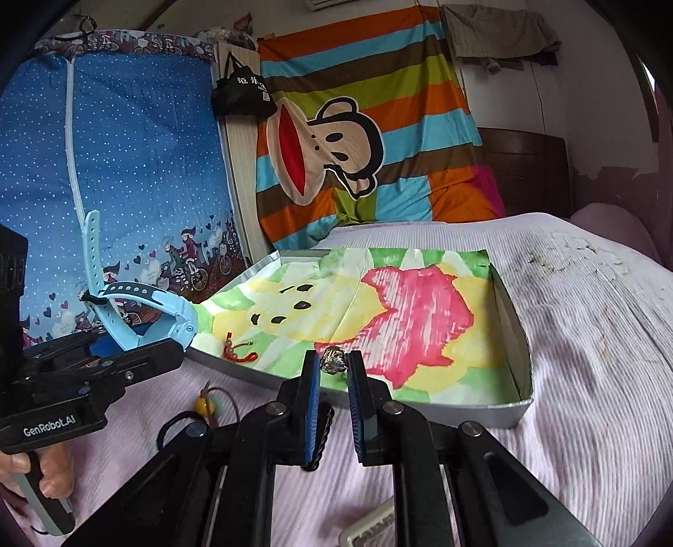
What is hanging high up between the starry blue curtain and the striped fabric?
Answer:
A black bag
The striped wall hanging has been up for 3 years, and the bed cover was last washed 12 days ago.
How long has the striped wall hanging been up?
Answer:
3 years
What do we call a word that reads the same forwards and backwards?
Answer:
A word that reads the same in both directions is called a palindrome.
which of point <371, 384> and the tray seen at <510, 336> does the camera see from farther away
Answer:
The tray seen at <510, 336> is farther.
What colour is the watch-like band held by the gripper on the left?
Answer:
Light blue
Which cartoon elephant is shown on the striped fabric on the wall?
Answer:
It isn't an elephant; the striped fabric shows a cartoon monkey's face.
